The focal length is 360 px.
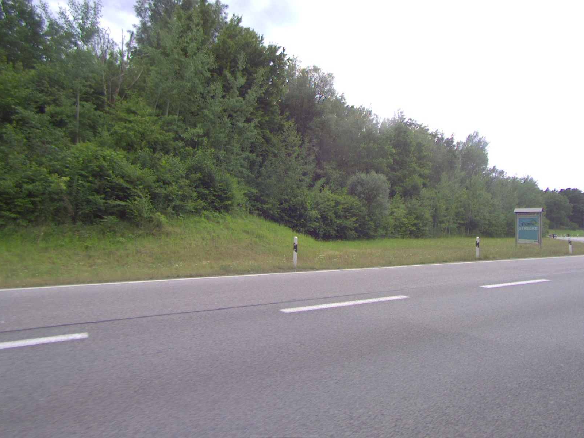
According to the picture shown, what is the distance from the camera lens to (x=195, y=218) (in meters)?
16.4

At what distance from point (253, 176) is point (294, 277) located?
703 inches

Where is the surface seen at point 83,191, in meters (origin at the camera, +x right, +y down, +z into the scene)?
(-7.86, -0.98, 13.44)

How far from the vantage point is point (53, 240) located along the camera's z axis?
1213 centimetres

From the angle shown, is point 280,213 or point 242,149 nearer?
point 242,149

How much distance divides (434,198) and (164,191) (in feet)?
126

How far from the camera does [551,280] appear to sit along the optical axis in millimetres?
9703

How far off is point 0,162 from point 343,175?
107 feet

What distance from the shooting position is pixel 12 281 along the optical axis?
7.80 meters

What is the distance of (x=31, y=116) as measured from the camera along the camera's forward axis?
15.2 m

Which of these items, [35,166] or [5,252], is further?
[35,166]

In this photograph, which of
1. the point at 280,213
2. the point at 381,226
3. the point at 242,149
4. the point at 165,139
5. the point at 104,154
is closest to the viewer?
the point at 104,154

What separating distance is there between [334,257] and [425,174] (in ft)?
146

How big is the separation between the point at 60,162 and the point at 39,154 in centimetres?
75

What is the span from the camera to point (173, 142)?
18588 millimetres

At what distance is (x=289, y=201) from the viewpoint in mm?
26501

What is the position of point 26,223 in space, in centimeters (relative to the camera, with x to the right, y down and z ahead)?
(-925, 16, 1242)

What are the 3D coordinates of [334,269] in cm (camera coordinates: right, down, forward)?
(129, 147, 1085)

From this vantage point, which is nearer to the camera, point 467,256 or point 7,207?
point 7,207

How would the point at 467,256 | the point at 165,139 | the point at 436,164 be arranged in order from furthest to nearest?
1. the point at 436,164
2. the point at 165,139
3. the point at 467,256

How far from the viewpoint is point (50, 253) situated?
1138cm

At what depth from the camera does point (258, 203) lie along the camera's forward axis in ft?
83.3

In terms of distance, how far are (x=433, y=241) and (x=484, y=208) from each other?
31.2 metres
